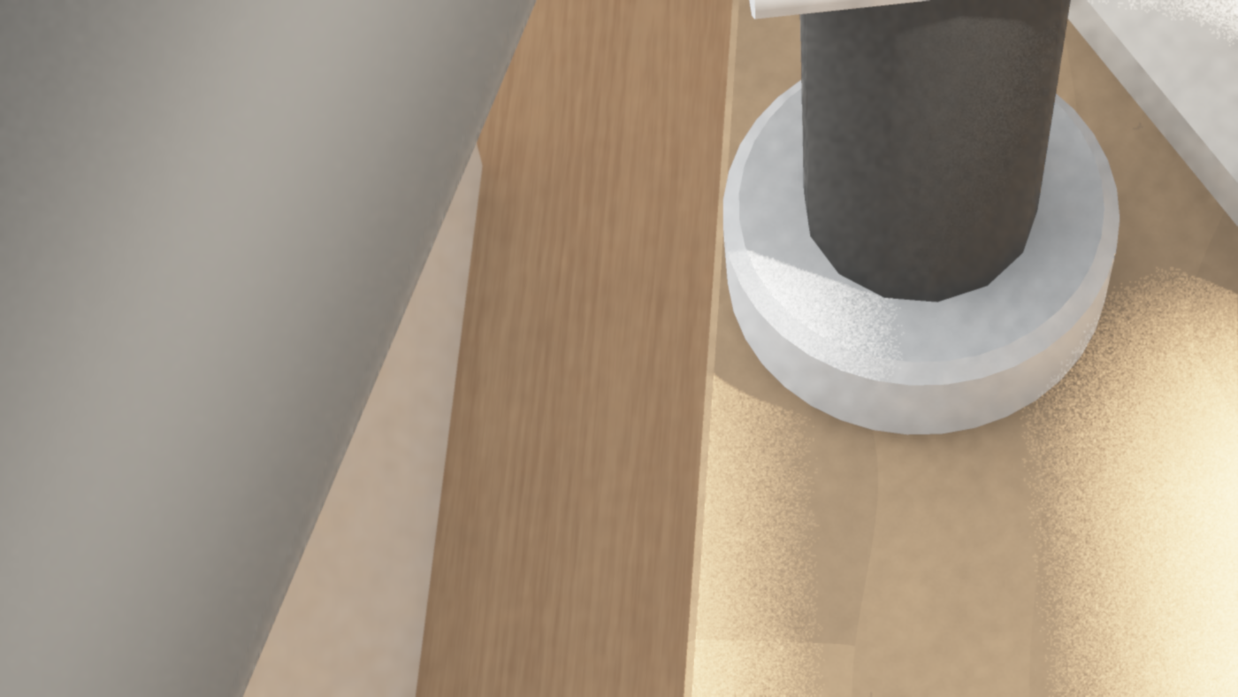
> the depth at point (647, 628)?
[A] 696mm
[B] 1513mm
[B]
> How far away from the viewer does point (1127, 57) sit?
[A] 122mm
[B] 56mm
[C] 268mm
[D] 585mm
[D]
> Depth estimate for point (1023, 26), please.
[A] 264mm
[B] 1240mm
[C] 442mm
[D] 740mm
[C]
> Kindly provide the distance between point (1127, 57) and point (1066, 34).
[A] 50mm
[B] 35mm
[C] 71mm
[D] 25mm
[D]
